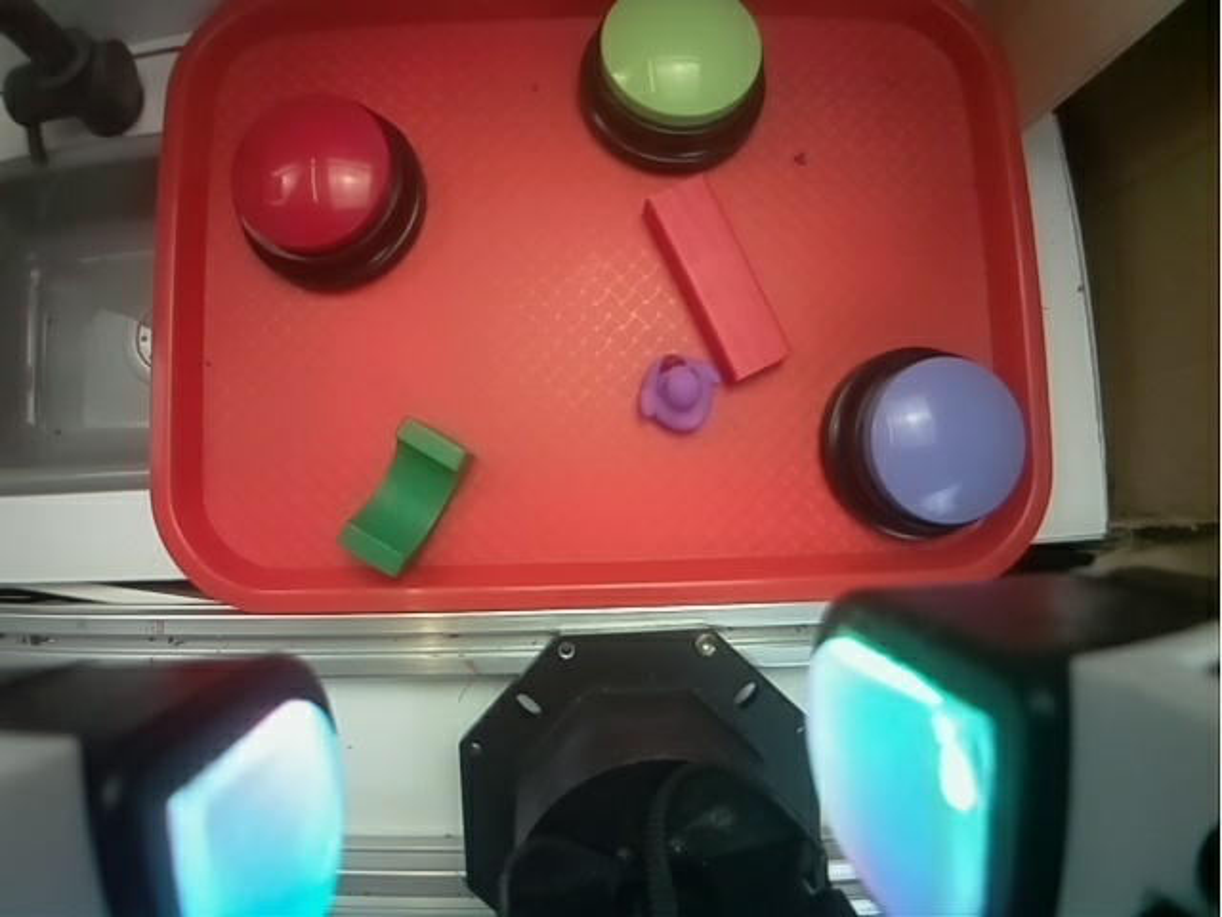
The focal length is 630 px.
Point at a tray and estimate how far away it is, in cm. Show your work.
Position in the image: (871, 195)
Endpoints: (157, 306), (1037, 306)
Apparent size = 1037 - 157 = 880 px
Physical size ~ 41.3 cm
Distance = focal length * physical size / apparent size = 630 * 41.3 / 880 = 29.6 cm
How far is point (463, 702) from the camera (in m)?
0.29
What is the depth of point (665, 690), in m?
0.27
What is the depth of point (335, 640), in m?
0.29
